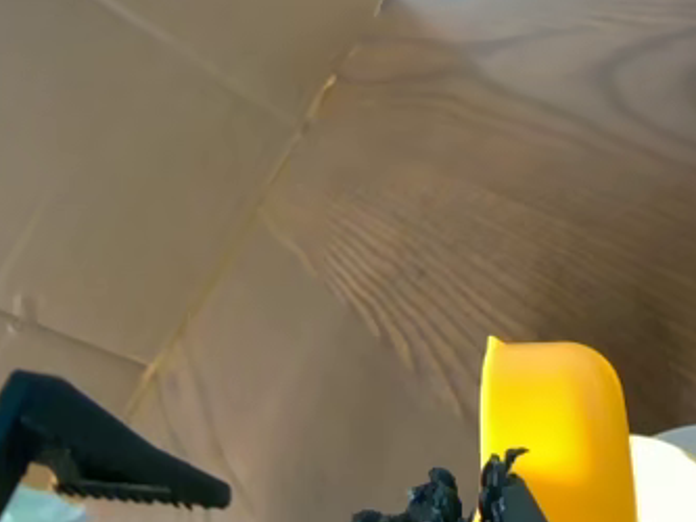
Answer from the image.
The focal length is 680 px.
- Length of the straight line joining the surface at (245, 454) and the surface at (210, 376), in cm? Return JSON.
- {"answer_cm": 18.0}
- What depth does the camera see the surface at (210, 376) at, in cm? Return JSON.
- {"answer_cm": 79.9}
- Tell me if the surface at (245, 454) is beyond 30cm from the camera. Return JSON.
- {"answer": true}
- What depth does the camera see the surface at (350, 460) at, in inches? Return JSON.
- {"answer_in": 19.5}
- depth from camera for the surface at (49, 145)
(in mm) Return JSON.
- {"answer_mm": 855}
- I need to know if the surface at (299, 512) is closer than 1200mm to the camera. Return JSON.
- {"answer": true}
